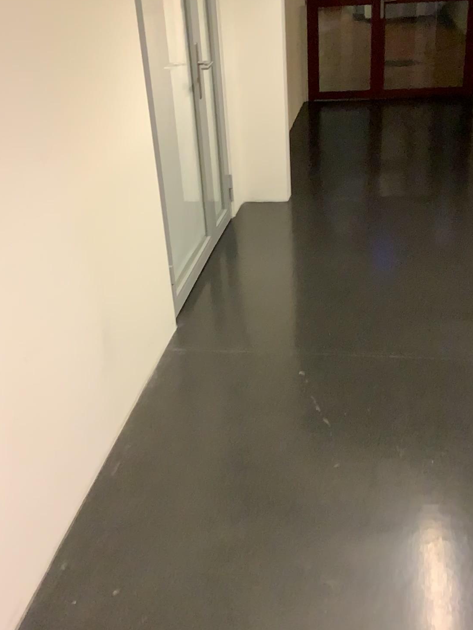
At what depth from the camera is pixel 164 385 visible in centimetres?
280

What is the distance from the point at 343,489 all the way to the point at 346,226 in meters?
2.30

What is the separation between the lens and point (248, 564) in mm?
1975

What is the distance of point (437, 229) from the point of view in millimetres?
4056

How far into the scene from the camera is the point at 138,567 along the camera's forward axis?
6.56ft

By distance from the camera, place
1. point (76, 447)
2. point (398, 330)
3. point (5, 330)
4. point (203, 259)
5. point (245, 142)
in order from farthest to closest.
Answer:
point (245, 142), point (203, 259), point (398, 330), point (76, 447), point (5, 330)

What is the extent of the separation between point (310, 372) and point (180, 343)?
62cm

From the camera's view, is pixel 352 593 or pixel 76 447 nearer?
pixel 352 593

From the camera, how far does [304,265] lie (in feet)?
12.3

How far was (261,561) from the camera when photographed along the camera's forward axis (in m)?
1.98

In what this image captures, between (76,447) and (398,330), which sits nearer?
(76,447)

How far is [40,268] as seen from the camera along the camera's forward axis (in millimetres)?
1919

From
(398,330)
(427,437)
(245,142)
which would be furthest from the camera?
(245,142)

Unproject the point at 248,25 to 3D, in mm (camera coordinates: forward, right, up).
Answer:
(4152, 75, 1777)

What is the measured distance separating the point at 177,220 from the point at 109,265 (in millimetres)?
1040

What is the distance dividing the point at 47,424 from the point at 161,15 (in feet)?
6.65

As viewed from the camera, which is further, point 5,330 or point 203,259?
point 203,259

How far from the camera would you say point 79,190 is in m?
2.17

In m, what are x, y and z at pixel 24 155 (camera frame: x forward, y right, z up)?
(1.80, -0.55, 0.42)

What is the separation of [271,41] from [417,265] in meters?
1.75

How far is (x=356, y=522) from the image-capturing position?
2.08 metres

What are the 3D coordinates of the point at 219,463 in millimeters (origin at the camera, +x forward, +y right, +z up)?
(2359, -56, -498)

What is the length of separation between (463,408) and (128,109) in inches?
65.2
